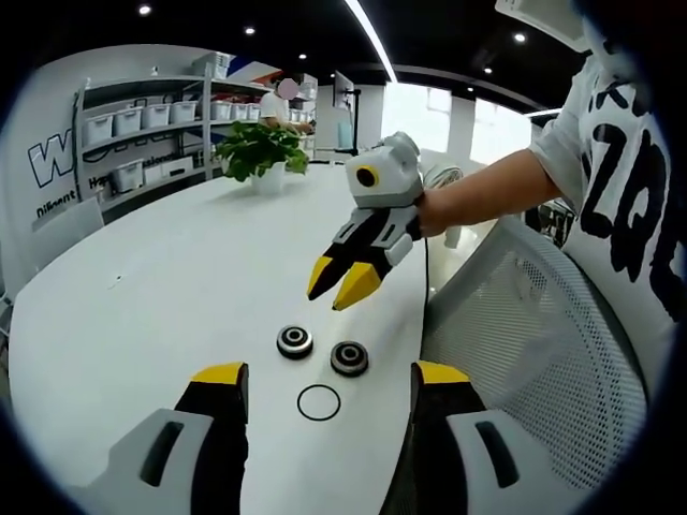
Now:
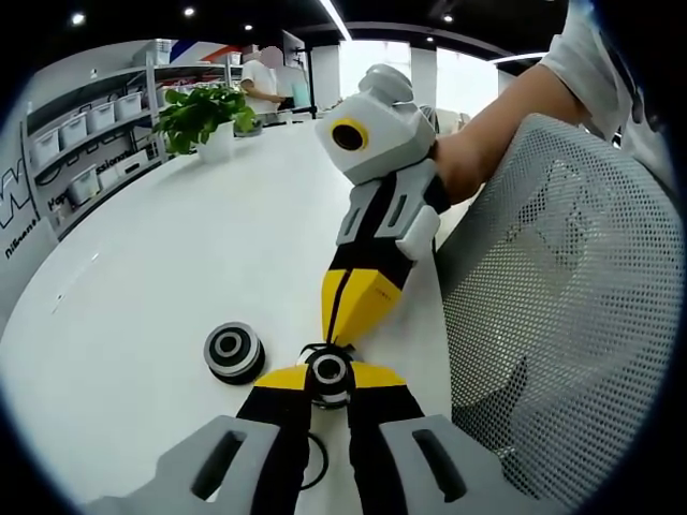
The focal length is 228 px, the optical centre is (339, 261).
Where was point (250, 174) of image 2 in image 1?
[300, 217]
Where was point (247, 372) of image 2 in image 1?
[303, 351]
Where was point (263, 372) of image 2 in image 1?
[310, 354]
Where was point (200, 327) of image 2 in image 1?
[269, 325]
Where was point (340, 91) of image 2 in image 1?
[381, 132]
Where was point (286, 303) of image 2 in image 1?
[327, 319]
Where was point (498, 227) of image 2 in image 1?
[467, 291]
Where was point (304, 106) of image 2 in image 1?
[346, 148]
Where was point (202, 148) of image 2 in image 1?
[257, 180]
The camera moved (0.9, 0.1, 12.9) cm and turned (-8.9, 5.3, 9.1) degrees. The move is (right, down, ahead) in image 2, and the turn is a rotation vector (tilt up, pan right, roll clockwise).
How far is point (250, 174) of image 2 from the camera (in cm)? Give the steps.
Match in image 1: (300, 217)
Lens distortion: too large to triangulate
Depth ≈ 46.1 cm
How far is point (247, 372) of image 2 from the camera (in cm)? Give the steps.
Match in image 1: (303, 351)
Lens distortion: too large to triangulate
Depth ≈ 12.4 cm
